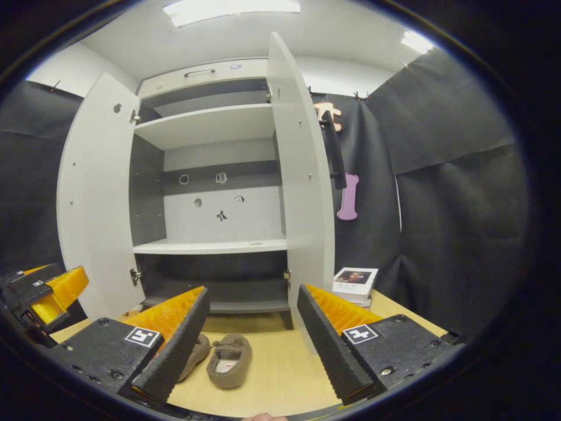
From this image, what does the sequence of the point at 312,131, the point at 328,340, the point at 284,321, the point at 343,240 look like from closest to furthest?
the point at 328,340, the point at 312,131, the point at 284,321, the point at 343,240

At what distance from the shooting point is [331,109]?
1057 millimetres

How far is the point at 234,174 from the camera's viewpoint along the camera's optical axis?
74.6 cm

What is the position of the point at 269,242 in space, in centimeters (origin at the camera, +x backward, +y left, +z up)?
(-51.4, 2.9, -10.0)

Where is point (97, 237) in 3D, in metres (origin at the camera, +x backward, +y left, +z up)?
(-0.276, 0.425, -0.070)

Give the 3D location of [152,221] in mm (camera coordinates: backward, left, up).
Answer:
(-581, 476, -44)

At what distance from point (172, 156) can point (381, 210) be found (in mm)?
1172

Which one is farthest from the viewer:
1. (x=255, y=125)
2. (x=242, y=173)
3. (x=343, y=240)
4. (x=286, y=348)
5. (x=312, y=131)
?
(x=343, y=240)

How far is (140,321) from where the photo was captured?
0.067m

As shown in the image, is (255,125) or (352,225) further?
(352,225)

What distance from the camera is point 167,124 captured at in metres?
0.463

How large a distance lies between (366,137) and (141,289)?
1.420m

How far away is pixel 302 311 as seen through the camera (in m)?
0.127

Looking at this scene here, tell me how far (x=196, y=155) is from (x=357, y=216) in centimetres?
92.2

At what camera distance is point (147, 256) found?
497 millimetres

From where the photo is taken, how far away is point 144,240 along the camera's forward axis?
0.510 metres

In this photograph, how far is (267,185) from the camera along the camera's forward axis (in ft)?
2.493

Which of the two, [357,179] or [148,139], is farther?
[357,179]

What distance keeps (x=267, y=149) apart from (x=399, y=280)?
121.2cm

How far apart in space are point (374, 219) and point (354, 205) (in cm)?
16.5

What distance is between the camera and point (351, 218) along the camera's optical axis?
3.372 feet

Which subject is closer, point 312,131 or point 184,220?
point 312,131

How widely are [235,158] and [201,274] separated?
1.882 feet
